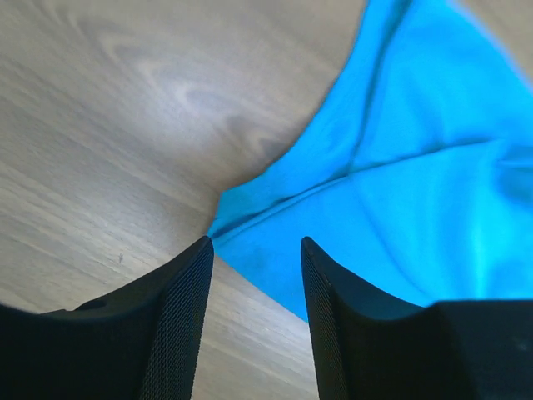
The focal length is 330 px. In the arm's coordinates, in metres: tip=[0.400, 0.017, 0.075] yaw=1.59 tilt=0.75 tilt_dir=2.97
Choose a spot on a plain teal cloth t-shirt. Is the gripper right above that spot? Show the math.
Plain teal cloth t-shirt: at (405, 178)
Going straight down, the gripper lands at: (242, 221)
Error right in the image ≈ 0.108 m
Error up in the image ≈ 0.025 m
Image right, in the arm's axes = (cos(yaw), sin(yaw)) = (cos(1.59), sin(1.59)) = (-0.019, 1.000)
Image up, in the arm's axes = (-sin(yaw), cos(yaw)) = (-1.000, -0.019)
Move = error right × image right + error up × image up = 0.108 × (-0.019, 1.000) + 0.025 × (-1.000, -0.019) = (-0.027, 0.108) m
New position = tip + move = (0.400, 0.017) + (-0.027, 0.108) = (0.373, 0.125) m
Length of the move = √((-0.027)² + 0.108²) = 0.111 m
Lined up (within 0.02 m)? 0.111 ≥ 0.02, so no
